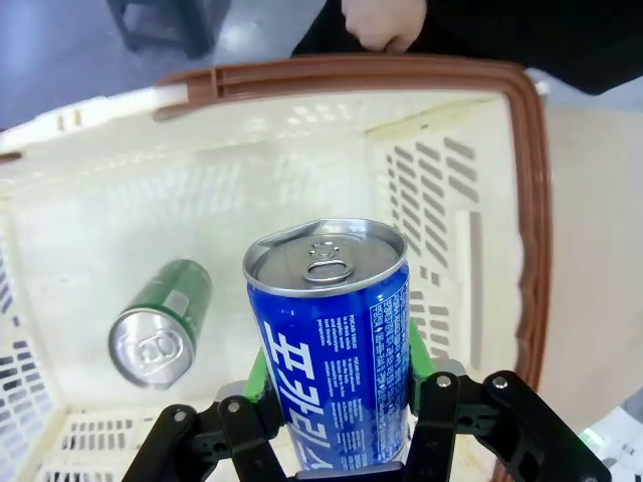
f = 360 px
- distance to the green can at (161,322) minus distance to point (399,72) (cm): 6
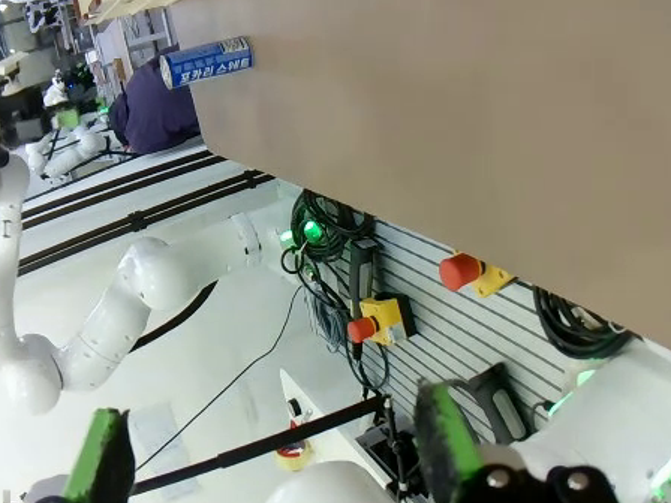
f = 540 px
- distance to point (333,337) minus distance to the blue can at (205,63) (cm): 46
